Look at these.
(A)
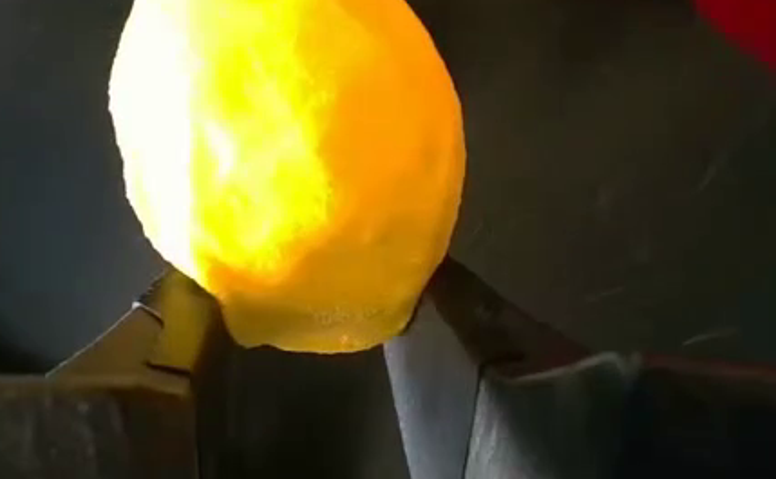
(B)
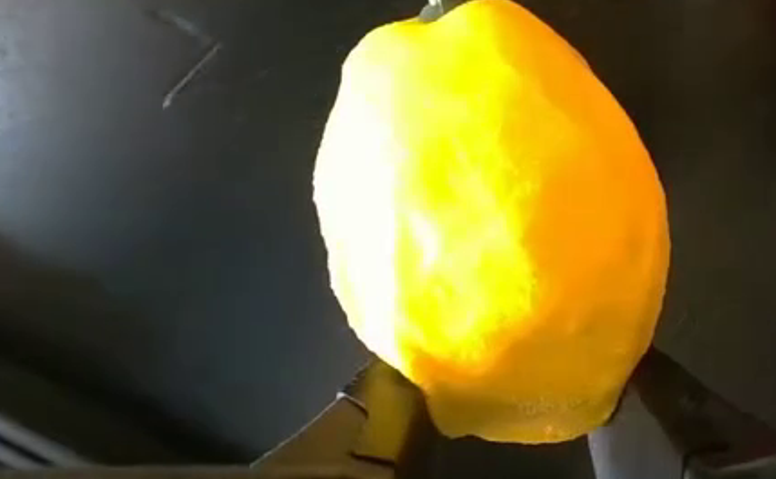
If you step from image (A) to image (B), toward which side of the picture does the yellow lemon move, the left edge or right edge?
right edge

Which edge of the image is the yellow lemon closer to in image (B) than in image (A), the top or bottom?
bottom

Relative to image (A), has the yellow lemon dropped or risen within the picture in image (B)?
dropped

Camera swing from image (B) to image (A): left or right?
right

